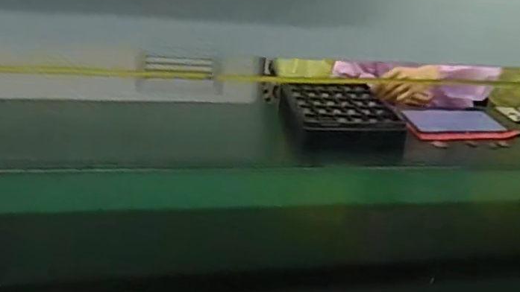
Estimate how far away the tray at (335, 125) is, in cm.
125.3
